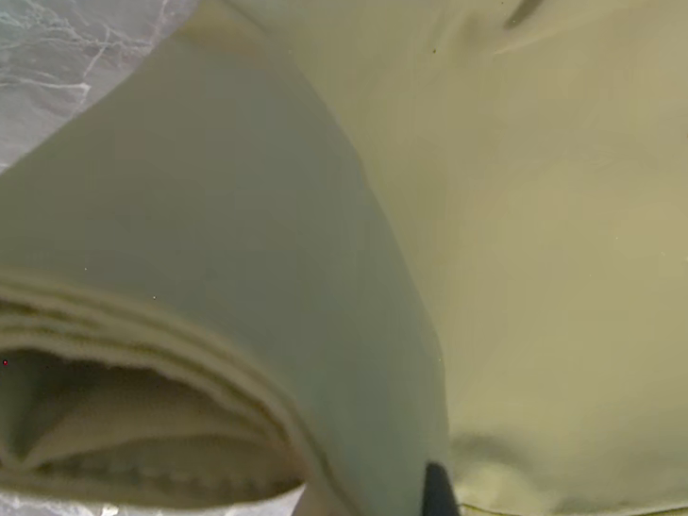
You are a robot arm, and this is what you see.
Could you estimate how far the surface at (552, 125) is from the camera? Depth: 22.1 cm.
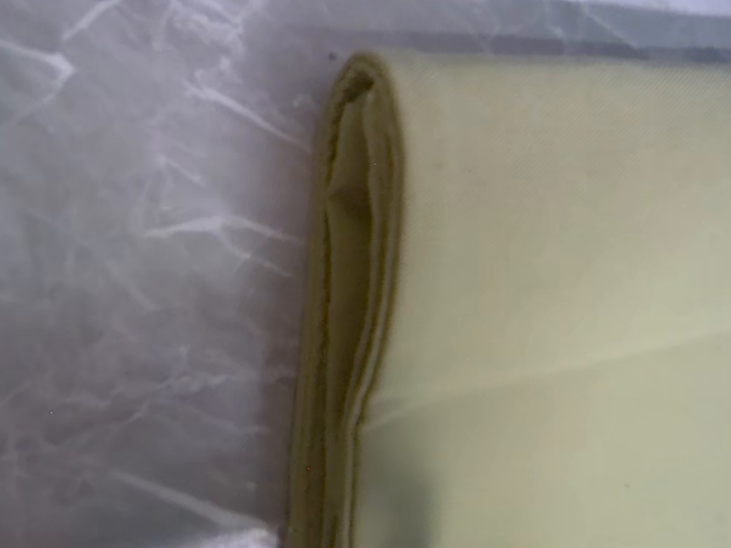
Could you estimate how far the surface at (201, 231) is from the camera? Depth: 9.8 cm.
